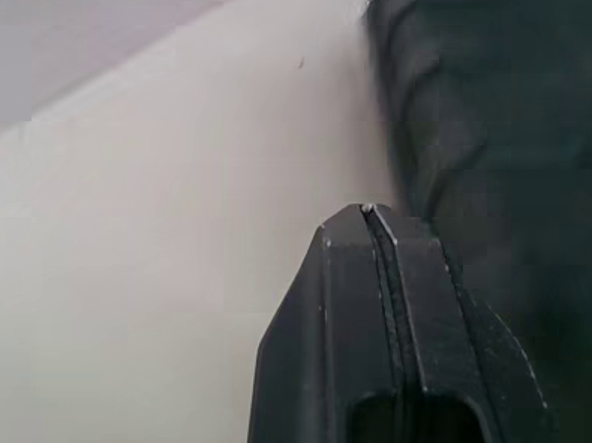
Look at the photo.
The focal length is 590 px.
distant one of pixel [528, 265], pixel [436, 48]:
pixel [436, 48]
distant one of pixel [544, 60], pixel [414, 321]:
pixel [544, 60]
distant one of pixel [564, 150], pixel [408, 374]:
pixel [564, 150]
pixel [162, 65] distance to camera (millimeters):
292
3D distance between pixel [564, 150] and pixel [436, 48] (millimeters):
62
